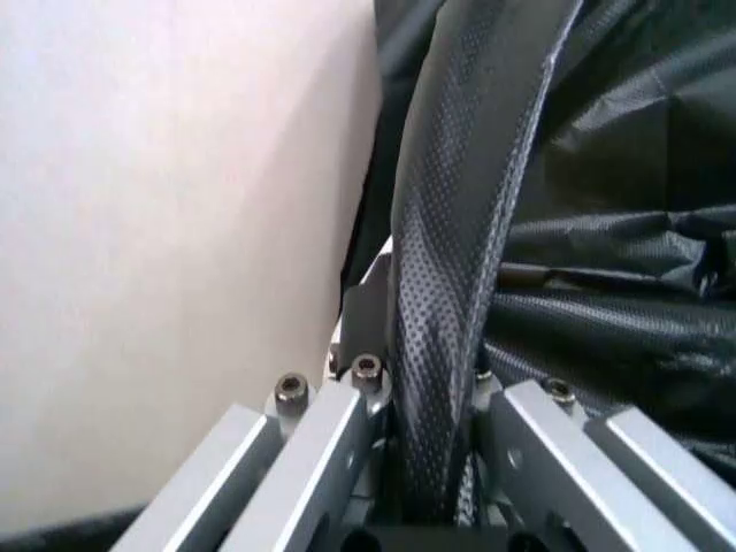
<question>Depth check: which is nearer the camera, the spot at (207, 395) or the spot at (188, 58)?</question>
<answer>The spot at (188, 58)</answer>
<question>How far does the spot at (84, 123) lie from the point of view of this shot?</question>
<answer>0.257 m</answer>
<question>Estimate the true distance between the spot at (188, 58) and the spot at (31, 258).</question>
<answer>0.165 m</answer>
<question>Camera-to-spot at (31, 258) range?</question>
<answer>0.278 m</answer>
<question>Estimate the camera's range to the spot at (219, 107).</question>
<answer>0.282 m</answer>
